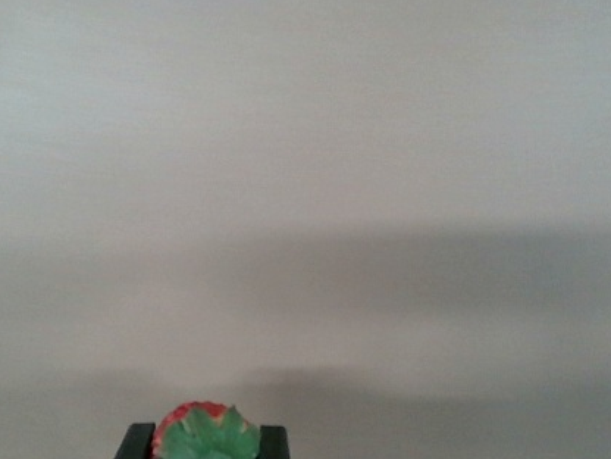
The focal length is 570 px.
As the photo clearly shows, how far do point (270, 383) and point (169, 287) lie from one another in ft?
0.170

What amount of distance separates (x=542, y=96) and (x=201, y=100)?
0.116 metres

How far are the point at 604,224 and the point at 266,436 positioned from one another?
0.140 metres

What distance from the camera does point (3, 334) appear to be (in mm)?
205

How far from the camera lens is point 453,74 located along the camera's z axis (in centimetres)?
20.1

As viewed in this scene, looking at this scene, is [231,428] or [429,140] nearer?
[231,428]

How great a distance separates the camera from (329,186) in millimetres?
203

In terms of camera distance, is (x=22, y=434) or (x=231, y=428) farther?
(x=22, y=434)

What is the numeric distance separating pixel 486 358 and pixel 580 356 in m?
0.033

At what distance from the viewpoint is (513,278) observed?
0.209 metres

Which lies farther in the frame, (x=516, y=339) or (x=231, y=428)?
(x=516, y=339)

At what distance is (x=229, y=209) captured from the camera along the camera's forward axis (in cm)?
20.3

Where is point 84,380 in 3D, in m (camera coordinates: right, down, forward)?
(-0.085, 0.058, 0.208)

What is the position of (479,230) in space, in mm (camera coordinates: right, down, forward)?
(60, 0, 207)

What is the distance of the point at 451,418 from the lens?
214 millimetres

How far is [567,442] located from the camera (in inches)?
8.52

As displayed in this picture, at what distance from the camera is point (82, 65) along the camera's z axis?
0.196 m

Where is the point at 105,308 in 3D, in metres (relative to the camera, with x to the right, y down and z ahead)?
(-0.075, 0.029, 0.205)

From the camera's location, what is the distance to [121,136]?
0.199 metres

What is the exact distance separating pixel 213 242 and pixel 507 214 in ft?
0.340
